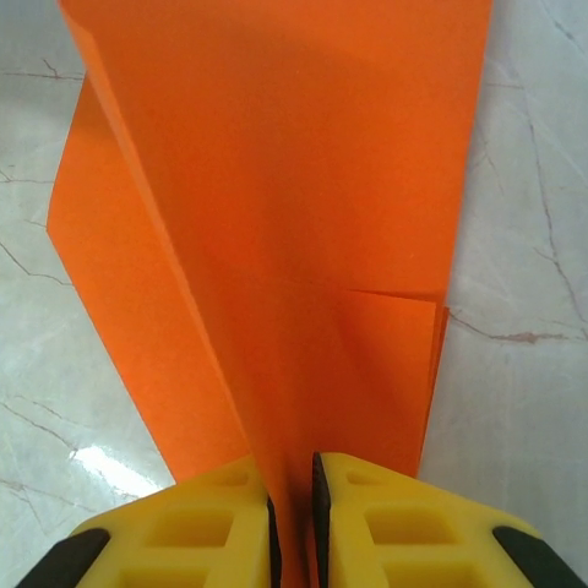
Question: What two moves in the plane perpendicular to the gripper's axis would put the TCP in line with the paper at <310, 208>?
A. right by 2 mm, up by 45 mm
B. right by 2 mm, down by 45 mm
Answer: A.

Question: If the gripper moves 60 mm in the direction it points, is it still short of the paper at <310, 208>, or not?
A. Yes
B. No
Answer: B.

